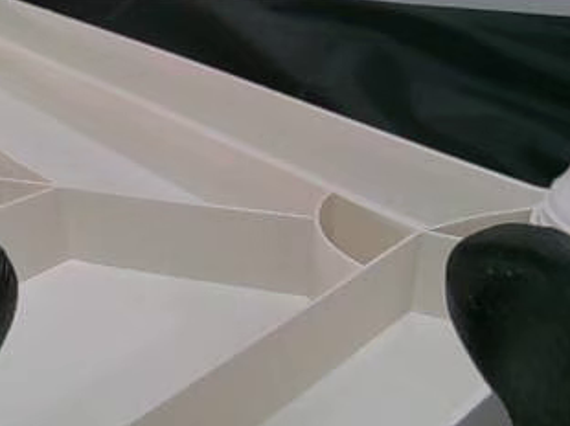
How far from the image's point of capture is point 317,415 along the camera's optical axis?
19.1 cm

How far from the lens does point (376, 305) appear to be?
0.207m

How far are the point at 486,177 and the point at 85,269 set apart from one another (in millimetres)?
130

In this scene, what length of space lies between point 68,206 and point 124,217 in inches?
0.78

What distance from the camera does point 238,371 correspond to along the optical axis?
0.175m

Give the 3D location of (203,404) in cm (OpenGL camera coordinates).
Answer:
(-1.9, -4.3, -16.9)

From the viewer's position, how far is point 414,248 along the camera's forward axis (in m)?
0.210

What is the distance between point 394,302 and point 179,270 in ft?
0.229

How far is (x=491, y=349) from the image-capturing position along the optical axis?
96 mm

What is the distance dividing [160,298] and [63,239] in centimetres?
4.1

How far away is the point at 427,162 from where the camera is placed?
248 millimetres

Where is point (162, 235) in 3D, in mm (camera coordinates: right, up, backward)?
(-40, -7, -238)

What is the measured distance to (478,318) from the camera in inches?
3.88

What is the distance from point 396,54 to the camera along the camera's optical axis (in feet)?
1.666

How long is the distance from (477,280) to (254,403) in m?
0.097

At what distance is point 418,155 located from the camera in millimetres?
249

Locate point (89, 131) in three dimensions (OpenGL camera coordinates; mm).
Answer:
(-91, 38, -338)
